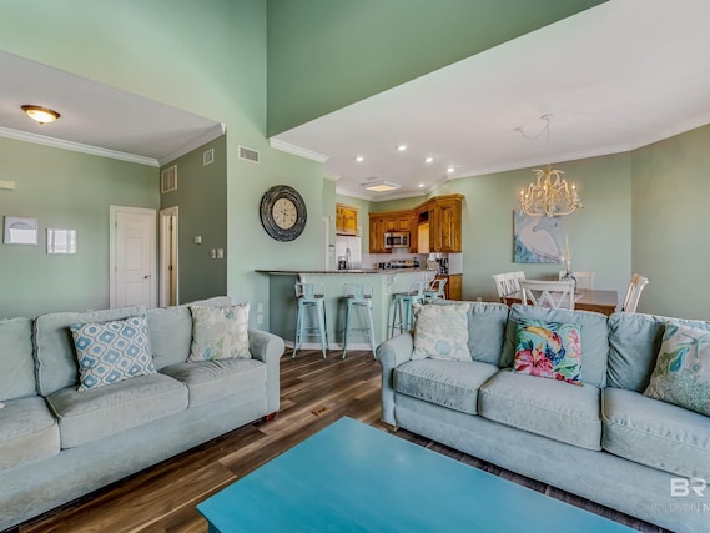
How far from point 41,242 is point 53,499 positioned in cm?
468

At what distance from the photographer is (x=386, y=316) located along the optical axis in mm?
4427

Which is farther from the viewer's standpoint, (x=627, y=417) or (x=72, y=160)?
(x=72, y=160)

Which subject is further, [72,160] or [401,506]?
[72,160]

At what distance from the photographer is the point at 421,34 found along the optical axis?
3.15 metres

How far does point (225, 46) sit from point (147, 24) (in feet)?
2.99

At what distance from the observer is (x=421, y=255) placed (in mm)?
8276

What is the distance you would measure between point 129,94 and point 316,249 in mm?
3058

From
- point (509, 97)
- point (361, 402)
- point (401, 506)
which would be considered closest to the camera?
point (401, 506)

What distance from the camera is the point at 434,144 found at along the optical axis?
4963 mm

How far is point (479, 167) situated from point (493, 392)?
5.31m

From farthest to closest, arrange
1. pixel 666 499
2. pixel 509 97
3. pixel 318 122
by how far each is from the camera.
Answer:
1. pixel 318 122
2. pixel 509 97
3. pixel 666 499

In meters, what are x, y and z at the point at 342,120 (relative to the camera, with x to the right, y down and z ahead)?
(-0.15, -1.79, 4.12)

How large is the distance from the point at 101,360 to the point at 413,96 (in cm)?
351

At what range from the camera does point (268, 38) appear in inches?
187

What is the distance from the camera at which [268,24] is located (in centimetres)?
476

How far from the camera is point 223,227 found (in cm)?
445

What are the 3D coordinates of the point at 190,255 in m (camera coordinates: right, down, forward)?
(-2.52, -0.17, 5.15)

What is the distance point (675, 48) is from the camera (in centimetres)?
271

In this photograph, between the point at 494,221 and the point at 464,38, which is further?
the point at 494,221

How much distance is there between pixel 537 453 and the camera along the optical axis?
70.4 inches

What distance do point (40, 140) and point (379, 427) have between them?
602 centimetres

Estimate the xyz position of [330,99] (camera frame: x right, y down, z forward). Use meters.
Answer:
(-0.29, -1.95, 3.92)
